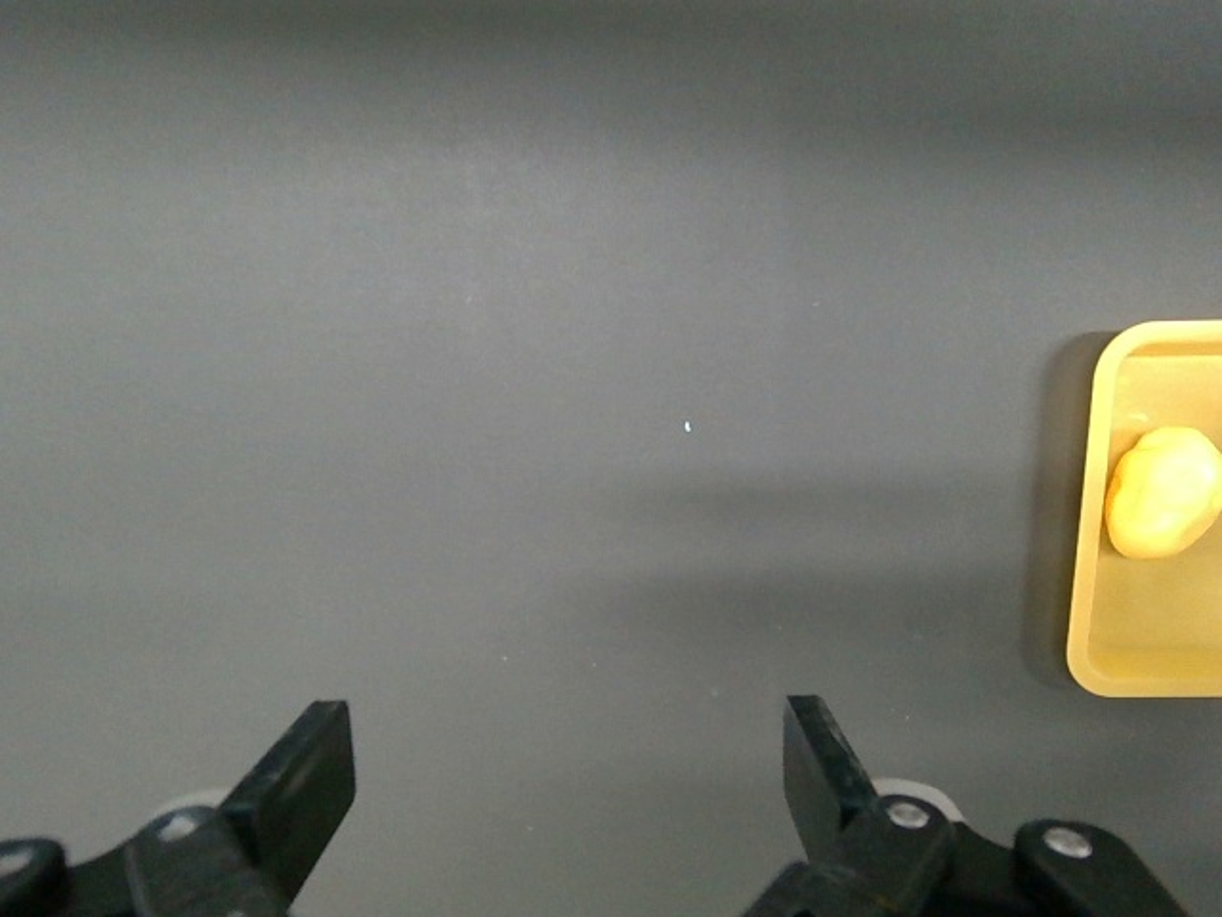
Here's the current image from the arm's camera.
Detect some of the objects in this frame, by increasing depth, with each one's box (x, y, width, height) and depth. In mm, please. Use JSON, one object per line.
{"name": "yellow lemon", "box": [1106, 428, 116, 132], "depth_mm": 475}
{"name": "yellow plastic tray", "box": [1067, 321, 155, 376], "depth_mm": 537}

